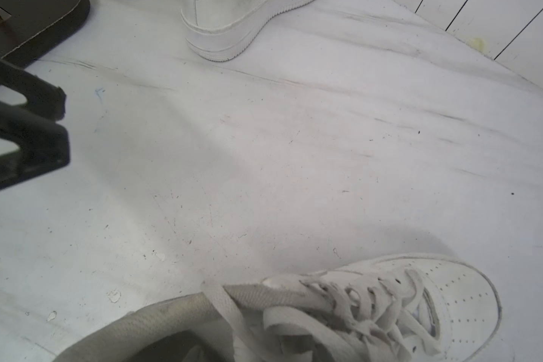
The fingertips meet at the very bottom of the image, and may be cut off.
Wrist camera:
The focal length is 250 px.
What left-right shift would put the TCP in line with the shoe at (403, 316)? I need it in mm.
Right by 87 millimetres
Measured only along the gripper's pointing direction, how far away from the fingertips is the shoe at (403, 316)? I need it in mm.
50 millimetres
